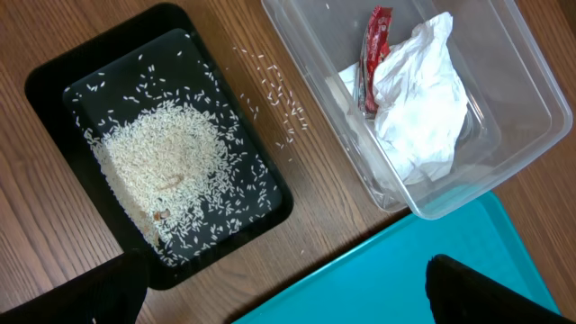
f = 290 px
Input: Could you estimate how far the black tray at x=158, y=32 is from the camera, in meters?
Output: Roughly 0.340 meters from the viewpoint.
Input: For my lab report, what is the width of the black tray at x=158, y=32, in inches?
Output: Just about 7.7 inches.
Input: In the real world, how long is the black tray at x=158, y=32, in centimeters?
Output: Probably 28.7 centimeters.
